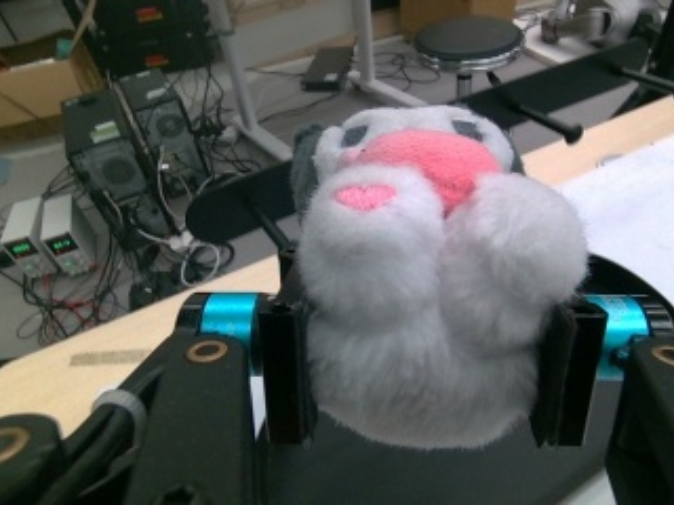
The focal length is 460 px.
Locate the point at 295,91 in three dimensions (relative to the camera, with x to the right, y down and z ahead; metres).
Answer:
(-0.192, -0.766, 2.189)

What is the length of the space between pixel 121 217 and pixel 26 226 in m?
0.272

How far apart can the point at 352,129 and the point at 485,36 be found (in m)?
1.366

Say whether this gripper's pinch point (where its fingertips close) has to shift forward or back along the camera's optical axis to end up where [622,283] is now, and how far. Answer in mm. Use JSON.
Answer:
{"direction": "forward", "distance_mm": 217}

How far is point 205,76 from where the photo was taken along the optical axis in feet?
8.058

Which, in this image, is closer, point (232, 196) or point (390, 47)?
point (232, 196)

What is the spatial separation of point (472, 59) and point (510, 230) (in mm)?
1296

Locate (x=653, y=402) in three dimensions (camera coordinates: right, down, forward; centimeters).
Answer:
(4.3, 2.0, 5.9)

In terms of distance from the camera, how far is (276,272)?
0.439 m

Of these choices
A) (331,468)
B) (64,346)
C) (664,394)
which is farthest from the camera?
(64,346)

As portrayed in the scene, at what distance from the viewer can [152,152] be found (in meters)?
1.519

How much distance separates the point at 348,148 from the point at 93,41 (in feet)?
8.919

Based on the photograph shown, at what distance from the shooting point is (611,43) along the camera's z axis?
2054 mm

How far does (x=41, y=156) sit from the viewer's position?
6.720 feet

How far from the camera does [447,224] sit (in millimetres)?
71

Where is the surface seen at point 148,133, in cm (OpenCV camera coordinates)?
(-59.3, -37.6, 148.2)

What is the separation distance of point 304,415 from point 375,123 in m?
0.060

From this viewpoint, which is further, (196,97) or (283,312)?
(196,97)

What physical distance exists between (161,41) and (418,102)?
56.75 inches

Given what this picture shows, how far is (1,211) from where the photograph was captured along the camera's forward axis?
177.6 cm

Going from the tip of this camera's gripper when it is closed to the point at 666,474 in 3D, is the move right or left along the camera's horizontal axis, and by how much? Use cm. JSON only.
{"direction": "right", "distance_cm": 2.4}

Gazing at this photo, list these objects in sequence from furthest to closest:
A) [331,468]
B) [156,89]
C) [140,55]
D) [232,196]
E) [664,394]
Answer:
[140,55], [156,89], [331,468], [232,196], [664,394]

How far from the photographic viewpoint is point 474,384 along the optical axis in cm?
6.9

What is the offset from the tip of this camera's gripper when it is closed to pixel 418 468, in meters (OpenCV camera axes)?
(0.033, 0.125, 0.164)

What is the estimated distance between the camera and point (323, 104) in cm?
206.3

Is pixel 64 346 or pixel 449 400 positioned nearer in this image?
pixel 449 400

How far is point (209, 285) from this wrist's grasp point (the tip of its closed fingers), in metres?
0.352
